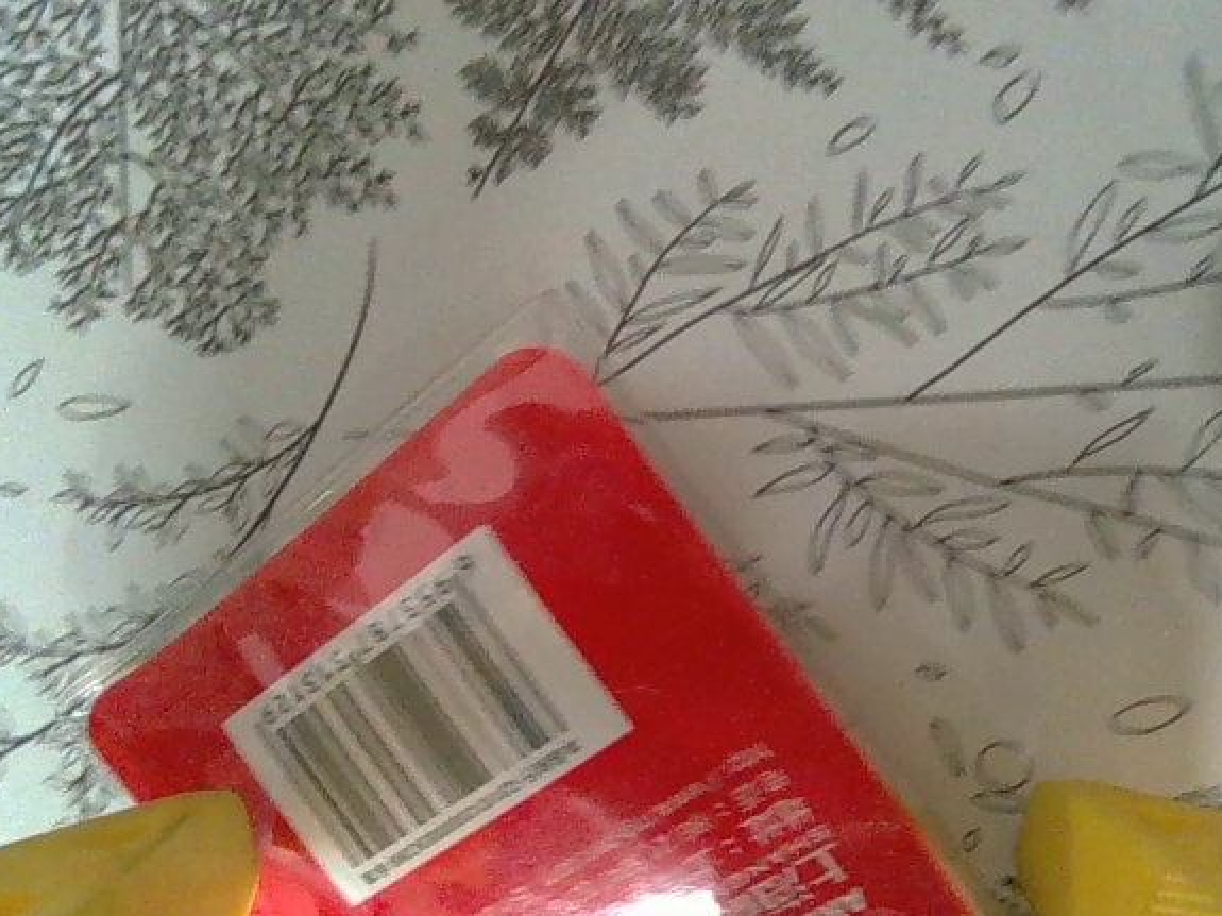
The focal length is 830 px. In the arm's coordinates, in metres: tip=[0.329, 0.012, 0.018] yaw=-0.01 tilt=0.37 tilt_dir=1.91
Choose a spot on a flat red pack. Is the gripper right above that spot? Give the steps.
Flat red pack: pixel (664, 702)
Spot straight below the gripper: (637, 825)
Gap right in the picture ≈ 0.003 m
Gap up in the picture ≈ 0.015 m
Picture right, in the arm's axes = (cos(yaw), sin(yaw)) = (cos(-0.01), sin(-0.01)) = (1.000, -0.010)
Picture up, in the arm's axes = (-sin(yaw), cos(yaw)) = (0.010, 1.000)
Move = gap right * picture right + gap up * picture up = 0.003 * (1.000, -0.010) + 0.015 * (0.010, 1.000) = (0.003, 0.015) m
New position = tip + move = (0.329, 0.012) + (0.003, 0.015) = (0.332, 0.027) m
Length of the move = sqrt(0.003^2 + 0.015^2) = 0.015 m
Lined up (within 0.02 m)? 0.015 < 0.02, so yes
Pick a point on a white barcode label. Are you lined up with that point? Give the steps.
White barcode label: pixel (430, 713)
Spot straight below the gripper: (637, 825)
Gap right in the picture ≈ -0.023 m
Gap up in the picture ≈ 0.013 m
Picture right, in the arm's axes = (cos(yaw), sin(yaw)) = (cos(-0.01), sin(-0.01)) = (1.000, -0.010)
Picture up, in the arm's axes = (-sin(yaw), cos(yaw)) = (0.010, 1.000)
Move = gap right * picture right + gap up * picture up = -0.023 * (1.000, -0.010) + 0.013 * (0.010, 1.000) = (-0.023, 0.013) m
New position = tip + move = (0.329, 0.012) + (-0.023, 0.013) = (0.306, 0.025) m
Length of the move = sqrt((-0.023)^2 + 0.013^2) = 0.026 m
Lined up (within 0.02 m)? 0.026 >= 0.02, so no
